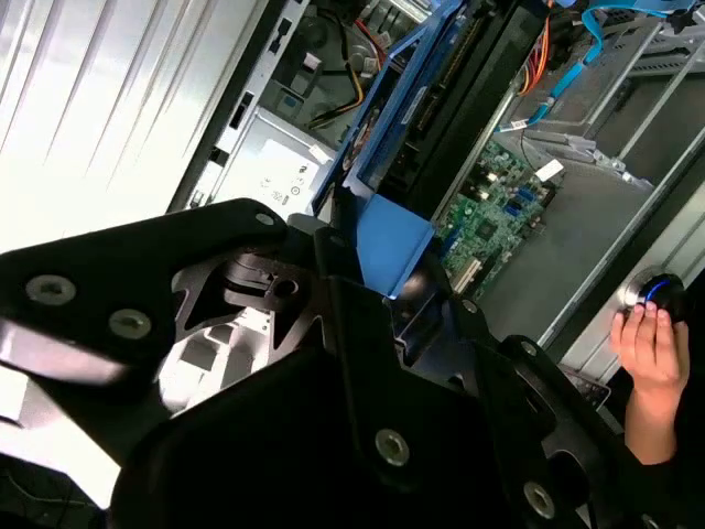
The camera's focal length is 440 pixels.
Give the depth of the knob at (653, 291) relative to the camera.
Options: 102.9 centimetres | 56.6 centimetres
56.6 centimetres
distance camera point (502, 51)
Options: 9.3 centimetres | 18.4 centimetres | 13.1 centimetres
13.1 centimetres
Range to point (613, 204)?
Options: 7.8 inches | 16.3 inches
16.3 inches
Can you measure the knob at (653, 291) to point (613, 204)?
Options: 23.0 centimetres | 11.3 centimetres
23.0 centimetres
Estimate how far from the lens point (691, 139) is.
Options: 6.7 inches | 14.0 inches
14.0 inches
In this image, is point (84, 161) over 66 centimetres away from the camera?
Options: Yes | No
No
